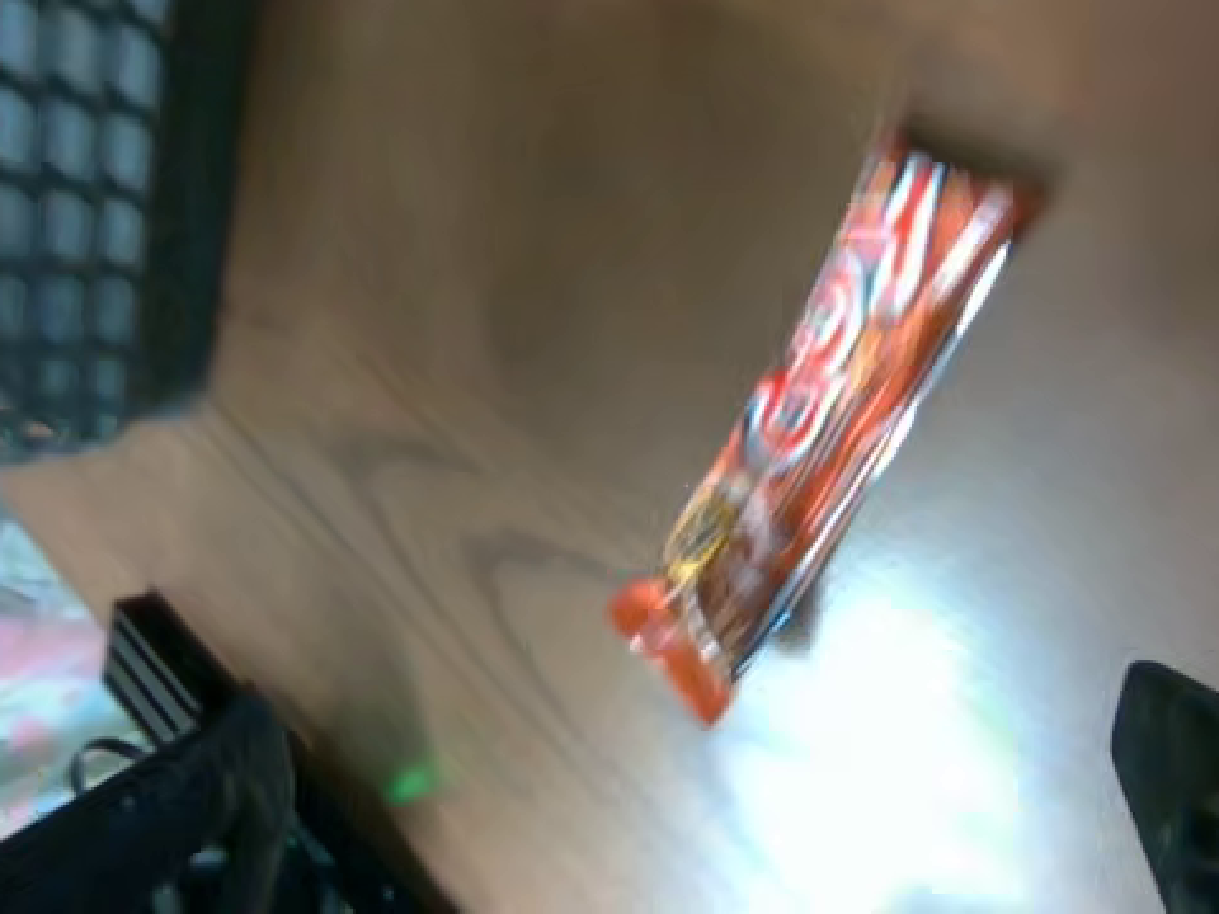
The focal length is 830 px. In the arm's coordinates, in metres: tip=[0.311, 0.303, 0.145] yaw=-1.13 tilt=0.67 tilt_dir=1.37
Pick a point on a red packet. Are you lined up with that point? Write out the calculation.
Red packet: pixel (938, 214)
Going straight down, the gripper lands at: (987, 557)
Offset right in the picture: about -0.007 m
Offset up in the picture: about 0.090 m
Picture right, in the arm's axes = (cos(yaw), sin(yaw)) = (cos(-1.13), sin(-1.13)) = (0.427, -0.904)
Picture up, in the arm's axes = (-sin(yaw), cos(yaw)) = (0.904, 0.427)
Move = offset right * picture right + offset up * picture up = -0.007 * (0.427, -0.904) + 0.090 * (0.904, 0.427) = (0.078, 0.045) m
New position = tip + move = (0.311, 0.303) + (0.078, 0.045) = (0.389, 0.348) m
Length of the move = sqrt(0.078^2 + 0.045^2) = 0.090 m
Lined up (within 0.02 m)? 0.090 >= 0.02, so no
